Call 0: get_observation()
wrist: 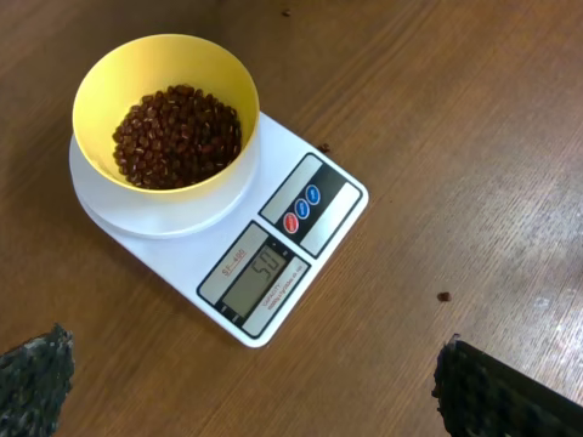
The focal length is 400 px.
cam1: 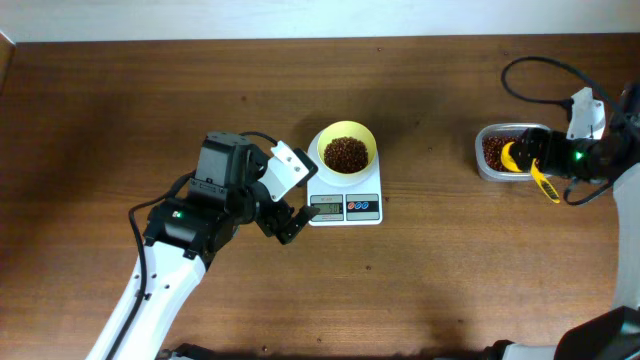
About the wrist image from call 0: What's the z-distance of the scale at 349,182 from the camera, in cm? 31.8 cm
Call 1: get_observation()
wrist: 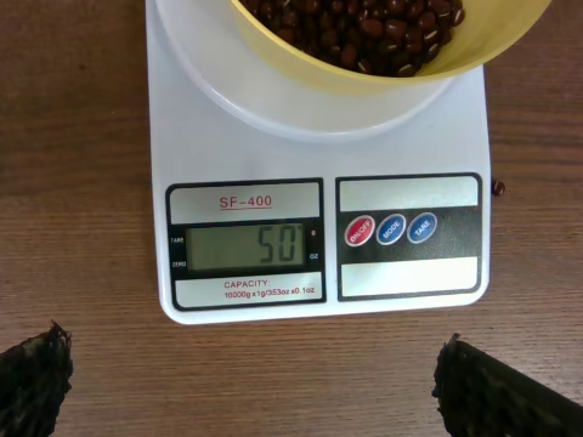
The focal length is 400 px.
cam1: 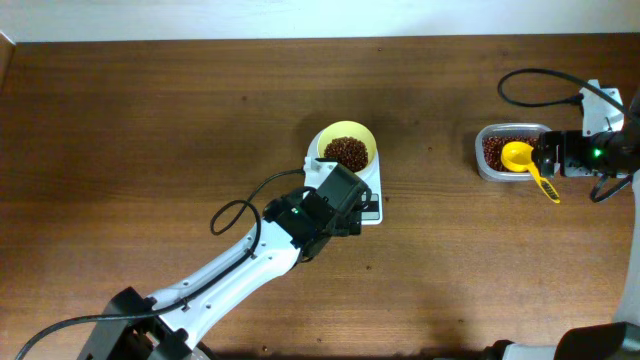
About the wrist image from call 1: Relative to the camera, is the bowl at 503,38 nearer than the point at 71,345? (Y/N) Y
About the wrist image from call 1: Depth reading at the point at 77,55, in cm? 18.3 cm
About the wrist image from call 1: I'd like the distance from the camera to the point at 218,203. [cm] 16.9 cm
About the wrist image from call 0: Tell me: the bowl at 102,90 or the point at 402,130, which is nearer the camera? the bowl at 102,90
